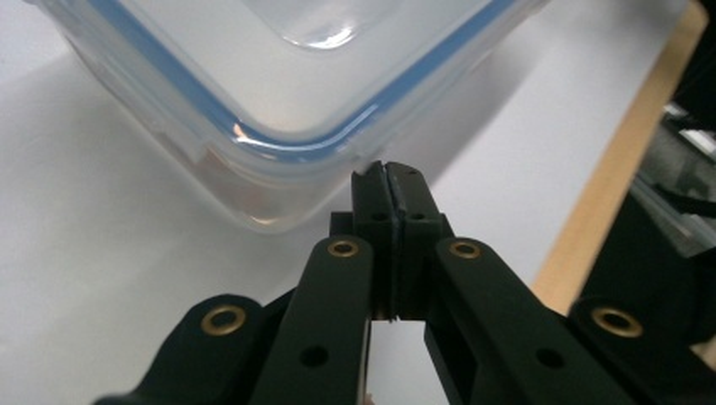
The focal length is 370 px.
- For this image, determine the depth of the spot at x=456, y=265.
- approx. 73 millimeters
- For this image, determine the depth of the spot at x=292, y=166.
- approx. 71 millimeters
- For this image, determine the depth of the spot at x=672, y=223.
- approx. 1225 millimeters
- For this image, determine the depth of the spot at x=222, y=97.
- approx. 73 millimeters
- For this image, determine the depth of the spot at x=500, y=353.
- approx. 52 millimeters
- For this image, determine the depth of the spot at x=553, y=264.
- approx. 184 millimeters
